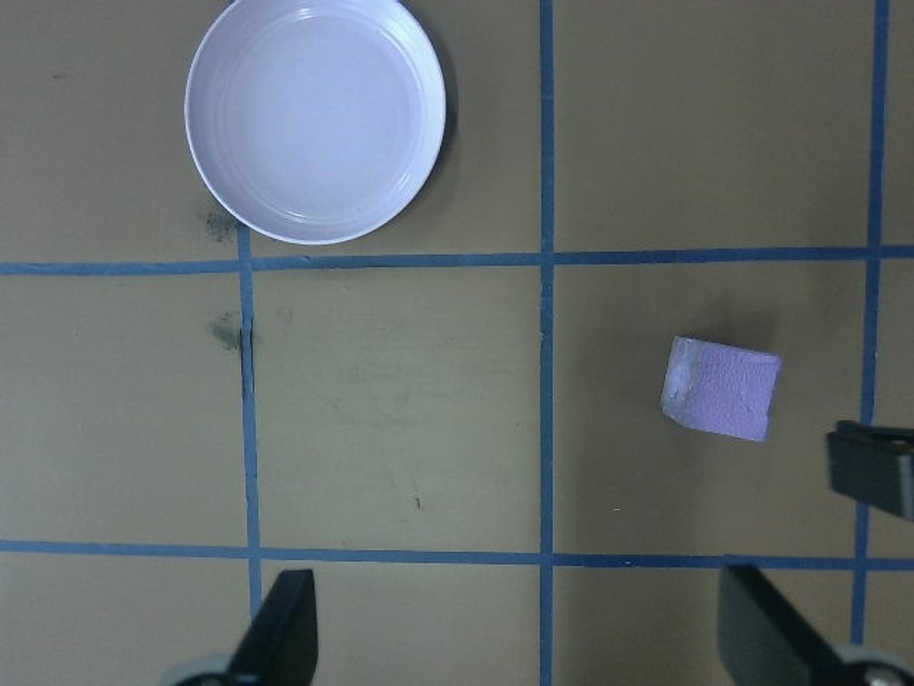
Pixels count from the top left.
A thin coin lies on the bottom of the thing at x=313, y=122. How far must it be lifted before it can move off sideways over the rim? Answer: 0.8 in
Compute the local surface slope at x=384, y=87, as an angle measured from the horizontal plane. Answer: 2°
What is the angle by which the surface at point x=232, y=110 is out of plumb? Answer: 71°
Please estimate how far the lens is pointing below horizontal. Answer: 83°
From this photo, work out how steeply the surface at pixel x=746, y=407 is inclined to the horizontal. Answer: 2°
